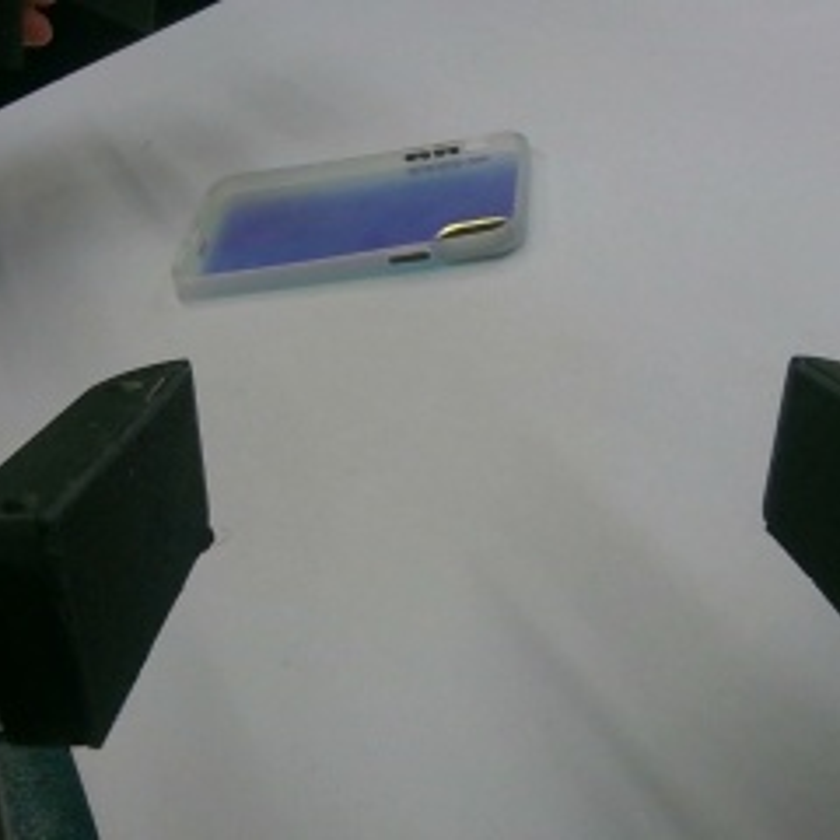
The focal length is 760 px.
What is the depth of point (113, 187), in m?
0.395
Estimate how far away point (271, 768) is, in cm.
18.0
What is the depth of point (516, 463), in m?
0.220
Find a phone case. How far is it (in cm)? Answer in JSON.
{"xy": [414, 208], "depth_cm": 31.4}
